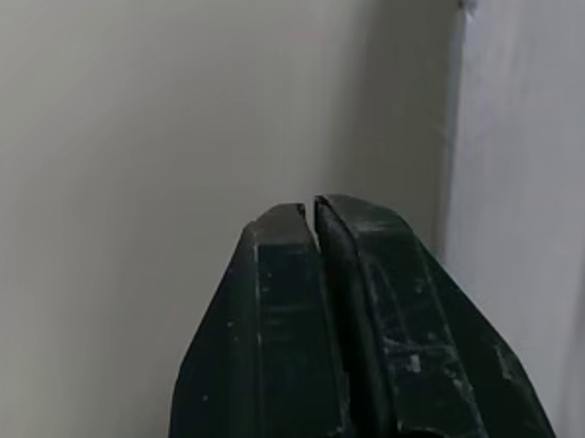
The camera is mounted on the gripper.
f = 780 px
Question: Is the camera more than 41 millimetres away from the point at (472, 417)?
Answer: yes

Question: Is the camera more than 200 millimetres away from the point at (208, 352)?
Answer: no

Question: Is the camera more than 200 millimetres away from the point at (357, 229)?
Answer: no

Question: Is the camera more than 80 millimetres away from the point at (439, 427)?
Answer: no

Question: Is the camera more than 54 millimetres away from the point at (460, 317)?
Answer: yes

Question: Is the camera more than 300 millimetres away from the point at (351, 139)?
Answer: no

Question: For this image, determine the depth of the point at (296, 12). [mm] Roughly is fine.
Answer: 163 millimetres

